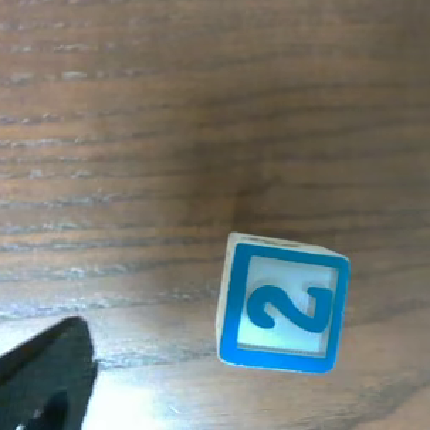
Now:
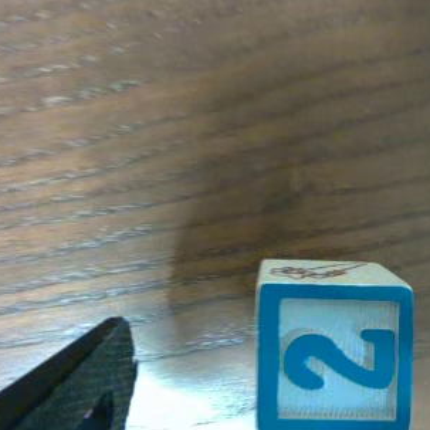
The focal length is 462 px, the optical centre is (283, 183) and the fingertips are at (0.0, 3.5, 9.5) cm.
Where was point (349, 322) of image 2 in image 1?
[300, 280]
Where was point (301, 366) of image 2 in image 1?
[259, 309]
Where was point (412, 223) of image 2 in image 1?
[353, 219]
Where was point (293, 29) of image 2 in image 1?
[280, 50]
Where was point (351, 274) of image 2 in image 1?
[302, 247]
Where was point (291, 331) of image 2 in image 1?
[256, 281]
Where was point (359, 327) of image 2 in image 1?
[307, 284]
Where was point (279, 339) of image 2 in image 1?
[246, 287]
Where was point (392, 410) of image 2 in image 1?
[323, 350]
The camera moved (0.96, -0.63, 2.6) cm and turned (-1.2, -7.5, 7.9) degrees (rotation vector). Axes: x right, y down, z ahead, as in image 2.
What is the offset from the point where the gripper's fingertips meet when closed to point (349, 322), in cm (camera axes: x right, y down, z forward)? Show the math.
Same point in image 1: (300, 280)
Lens distortion: small
Without the rotation = (300, 280) rotated by (1.2, 7.5, -7.9) degrees = (374, 264)
Shift in y = 264 − 322 = -58 px
Pixels from centre = 264 − 183 = 81 px
Depth = (focal length × move down − pixels from centre × move ahead) / shift = (462 × (-0.63) − 81 × 2.6) / (-58) = (-291.06 − 210.6) / (-58) = -501.66 / (-58) = 8.6 cm
Right of the camera = (x − centre x) × depth / focal length = (349 − 283) × 8.6 / 462 = 1.2 cm
Down from the camera = (y − centre y) × depth / focal length = (322 − 183) × 8.6 / 462 = 2.6 cm
From the fingertips = (right, down, depth) − fingertips = (1.2, 2.6, 8.6) − (0.0, 3.5, 9.5) = (1.2, -0.9, -0.9) cm
Is that point where the fingertips would close? maybe
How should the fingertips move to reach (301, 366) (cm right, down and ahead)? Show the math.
Same point in image 1: (259, 309)
Lens distortion: small
Without the rotation = (259, 309) rotated by (1.2, 7.5, -7.9) degrees = (336, 297)
Shift in y = 297 − 366 = -69 px
Pixels from centre = 297 − 183 = 114 px
Depth = (focal length × move down − pixels from centre × move ahead) / shift = (462 × (-0.63) − 114 × 2.6) / (-69) = (-291.06 − 296.4) / (-69) = -587.46 / (-69) = 8.5 cm
Right of the camera = (x − centre x) × depth / focal length = (301 − 283) × 8.5 / 462 = 0.3 cm
Down from the camera = (y − centre y) × depth / focal length = (366 − 183) × 8.5 / 462 = 3.4 cm
From the fingertips = (right, down, depth) − fingertips = (0.3, 3.4, 8.5) − (0.0, 3.5, 9.5) = (0.3, -0.1, -1.0) cm
Is that point where the fingertips would close? yes
